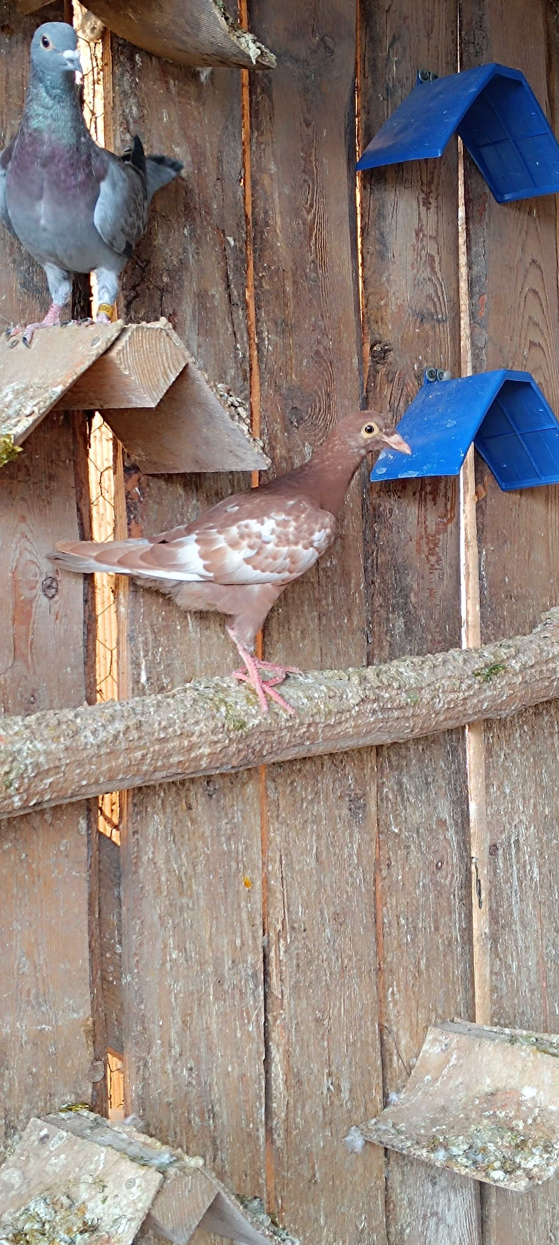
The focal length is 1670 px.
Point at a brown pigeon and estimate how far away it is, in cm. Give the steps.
Pixel: (247, 543)
Edge pixels: (169, 595), (406, 443)
Span in the image = √((406 - 169)² + (595 - 443)²) = 282 px
Physical span ≈ 25.0 cm
Depth = focal length · physical span / span in the image = 1670 · 25.0 / 282 = 148.0 cm
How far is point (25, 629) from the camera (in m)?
1.442
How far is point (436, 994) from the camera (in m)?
1.802
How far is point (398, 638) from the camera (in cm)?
177.2
